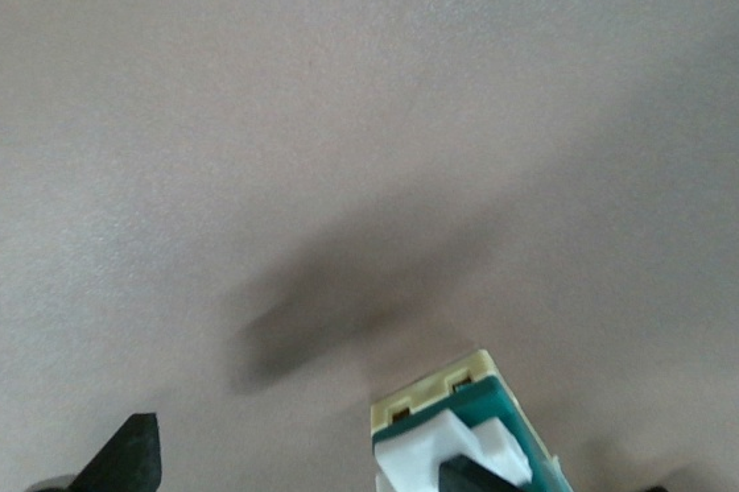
What's the left-right and up-down distance between where the gripper is pointing and the spot at (426, 470) in cm? Count right and up as positive. (3, 0)
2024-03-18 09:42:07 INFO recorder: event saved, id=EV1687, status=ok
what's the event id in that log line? the event id is EV1687.
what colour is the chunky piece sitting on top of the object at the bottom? it's white.
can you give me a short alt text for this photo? close-up from a gripper camera of a small multi-coloured object at the bottom edge of a plain surface with a blurry shadow.
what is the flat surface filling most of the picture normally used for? it looks like a tabletop or similar work surface, which is normally used for putting things on.
